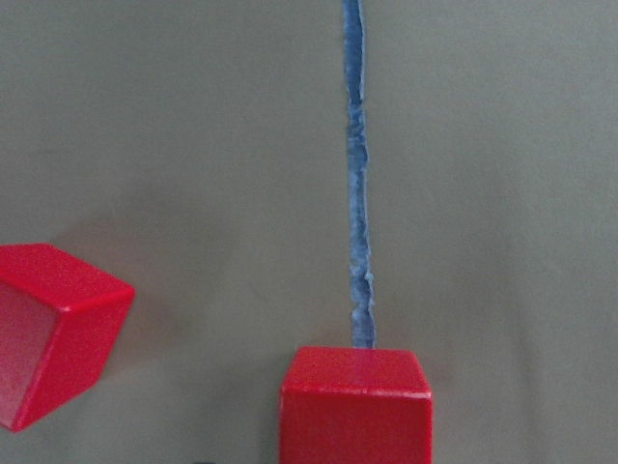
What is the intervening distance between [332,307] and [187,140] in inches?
3.85

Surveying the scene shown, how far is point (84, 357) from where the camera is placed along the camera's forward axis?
0.180m

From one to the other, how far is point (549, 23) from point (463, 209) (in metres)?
0.084

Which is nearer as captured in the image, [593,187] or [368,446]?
[368,446]

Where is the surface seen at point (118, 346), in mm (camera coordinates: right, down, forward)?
(-87, 53, 203)

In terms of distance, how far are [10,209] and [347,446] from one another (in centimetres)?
18.3

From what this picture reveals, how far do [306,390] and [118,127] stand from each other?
5.63 inches

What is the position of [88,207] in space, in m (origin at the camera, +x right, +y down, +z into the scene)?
(-0.101, -0.011, 0.204)

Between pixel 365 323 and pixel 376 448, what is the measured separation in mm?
59

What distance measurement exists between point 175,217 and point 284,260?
2.08 inches

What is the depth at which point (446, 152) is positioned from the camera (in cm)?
18.8

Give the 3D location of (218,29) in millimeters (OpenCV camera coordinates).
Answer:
(-40, -89, 197)

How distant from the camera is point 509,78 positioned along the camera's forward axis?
0.608ft

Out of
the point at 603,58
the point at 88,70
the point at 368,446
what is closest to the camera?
the point at 368,446

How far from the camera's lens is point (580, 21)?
18.2 centimetres

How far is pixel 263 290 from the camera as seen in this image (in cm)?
19.6

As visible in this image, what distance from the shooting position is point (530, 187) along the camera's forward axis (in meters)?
0.185

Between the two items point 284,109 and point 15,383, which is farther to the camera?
point 284,109

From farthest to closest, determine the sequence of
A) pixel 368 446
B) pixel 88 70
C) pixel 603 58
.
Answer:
pixel 88 70
pixel 603 58
pixel 368 446

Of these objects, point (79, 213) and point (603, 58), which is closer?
point (603, 58)

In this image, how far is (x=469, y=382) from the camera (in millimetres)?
188

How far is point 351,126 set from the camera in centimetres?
19.2

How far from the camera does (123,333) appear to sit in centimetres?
20.3
